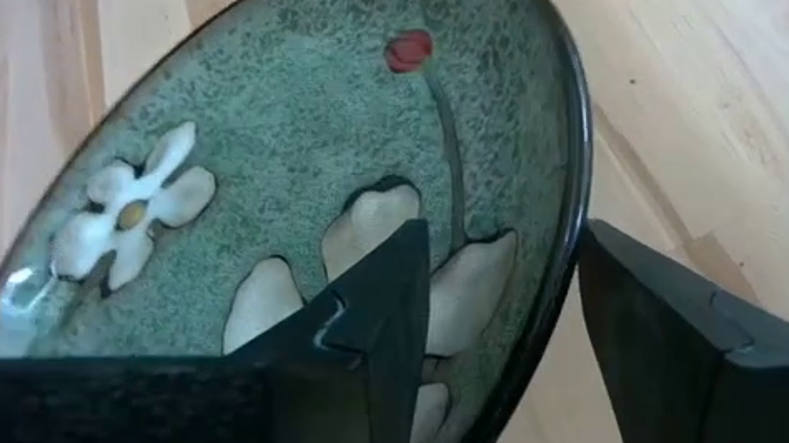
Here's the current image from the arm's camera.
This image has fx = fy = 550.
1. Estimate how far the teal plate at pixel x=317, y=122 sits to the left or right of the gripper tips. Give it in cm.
left 6.3 cm
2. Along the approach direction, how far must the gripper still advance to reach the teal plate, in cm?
7.9 cm
